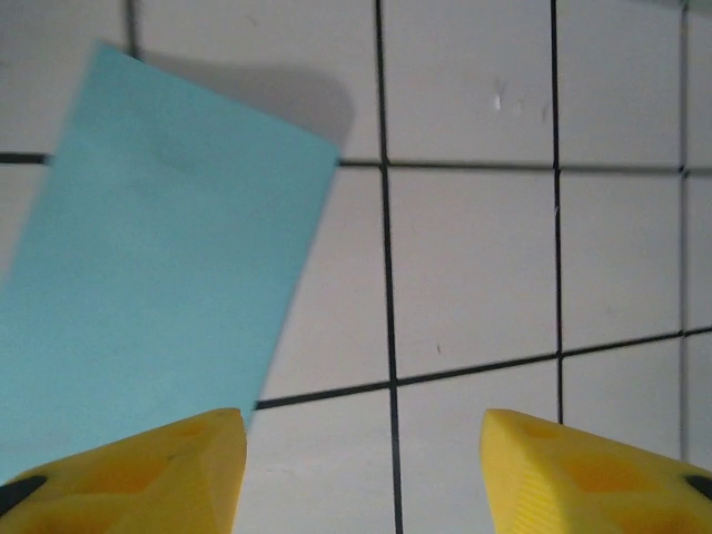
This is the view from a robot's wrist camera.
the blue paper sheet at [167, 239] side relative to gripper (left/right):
Left
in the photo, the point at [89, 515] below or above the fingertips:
Below
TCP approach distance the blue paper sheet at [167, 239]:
3.4 inches
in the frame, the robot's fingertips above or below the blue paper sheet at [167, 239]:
Below
